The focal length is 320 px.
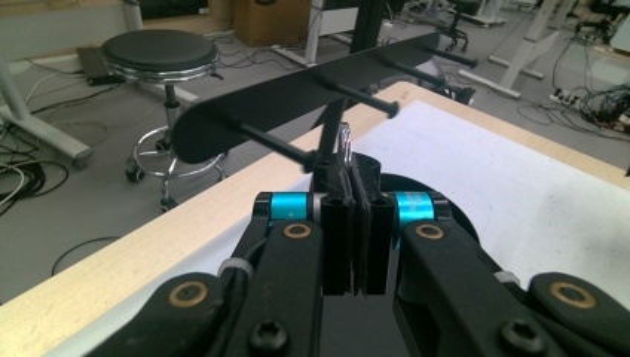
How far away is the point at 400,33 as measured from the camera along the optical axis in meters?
3.16

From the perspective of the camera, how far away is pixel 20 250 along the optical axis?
94.3 cm

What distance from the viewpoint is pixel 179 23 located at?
89.84 inches

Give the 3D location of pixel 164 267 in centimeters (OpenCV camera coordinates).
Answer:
(-13.5, 7.9, 28.6)

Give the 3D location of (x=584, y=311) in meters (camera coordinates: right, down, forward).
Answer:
(0.045, 0.022, 0.053)

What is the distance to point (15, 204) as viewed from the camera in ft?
3.47

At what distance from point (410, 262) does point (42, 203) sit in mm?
1385

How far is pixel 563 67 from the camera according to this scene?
311.6 centimetres

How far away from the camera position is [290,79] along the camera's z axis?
14.4cm

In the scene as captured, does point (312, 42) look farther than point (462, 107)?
Yes

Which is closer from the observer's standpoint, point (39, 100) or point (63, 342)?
point (63, 342)

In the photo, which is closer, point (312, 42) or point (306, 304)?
point (306, 304)

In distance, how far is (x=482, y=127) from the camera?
598mm

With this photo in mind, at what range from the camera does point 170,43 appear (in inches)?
37.38

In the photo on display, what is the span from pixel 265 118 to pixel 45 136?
1.52 metres

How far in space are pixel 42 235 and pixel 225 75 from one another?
1.34 meters

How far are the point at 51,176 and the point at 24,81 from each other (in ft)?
2.68
